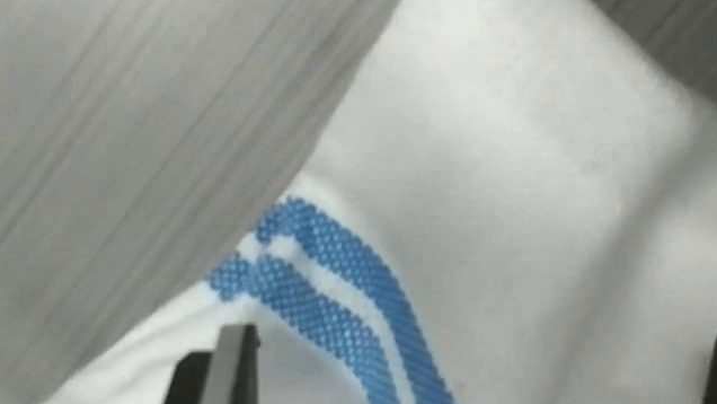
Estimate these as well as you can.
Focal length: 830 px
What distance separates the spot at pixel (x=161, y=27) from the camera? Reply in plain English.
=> It's 176mm away.
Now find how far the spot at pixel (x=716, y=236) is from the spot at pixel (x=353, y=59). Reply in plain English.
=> Just about 81mm.
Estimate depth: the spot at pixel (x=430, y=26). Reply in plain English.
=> 162mm or so.
